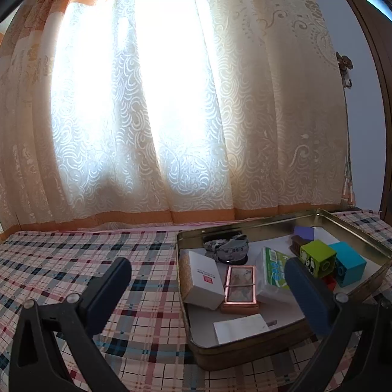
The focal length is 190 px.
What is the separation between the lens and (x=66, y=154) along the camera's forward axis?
1.176 feet

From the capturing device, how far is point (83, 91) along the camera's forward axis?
1.104 ft

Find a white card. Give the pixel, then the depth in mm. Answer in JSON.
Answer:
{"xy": [240, 327], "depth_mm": 129}

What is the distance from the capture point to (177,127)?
35.0cm

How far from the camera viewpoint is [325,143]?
1.134 ft

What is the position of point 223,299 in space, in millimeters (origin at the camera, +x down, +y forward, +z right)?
(110, 174, 28)

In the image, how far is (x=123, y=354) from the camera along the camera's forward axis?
12.6cm

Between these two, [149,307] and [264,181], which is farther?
[264,181]

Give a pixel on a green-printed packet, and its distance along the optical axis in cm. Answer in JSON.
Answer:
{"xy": [274, 268], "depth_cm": 18.3}

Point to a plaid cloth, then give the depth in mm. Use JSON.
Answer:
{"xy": [62, 271], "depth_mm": 259}

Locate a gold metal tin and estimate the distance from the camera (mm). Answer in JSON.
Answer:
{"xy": [260, 346], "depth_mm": 102}

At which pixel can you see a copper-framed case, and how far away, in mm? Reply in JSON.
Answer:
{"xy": [240, 286], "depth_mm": 191}

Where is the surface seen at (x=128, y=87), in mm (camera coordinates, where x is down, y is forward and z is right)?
(-222, 311, -139)

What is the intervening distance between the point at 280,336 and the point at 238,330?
3.9 centimetres

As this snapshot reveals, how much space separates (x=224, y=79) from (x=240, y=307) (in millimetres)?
427

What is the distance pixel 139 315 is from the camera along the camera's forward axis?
0.600ft

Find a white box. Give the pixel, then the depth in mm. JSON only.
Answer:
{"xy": [205, 280], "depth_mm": 183}

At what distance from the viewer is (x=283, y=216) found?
0.31 meters

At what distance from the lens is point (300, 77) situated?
0.962 feet

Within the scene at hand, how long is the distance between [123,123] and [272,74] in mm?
328

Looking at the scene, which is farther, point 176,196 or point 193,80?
point 176,196

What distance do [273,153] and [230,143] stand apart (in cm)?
9.4

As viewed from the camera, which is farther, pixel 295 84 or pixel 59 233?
pixel 59 233
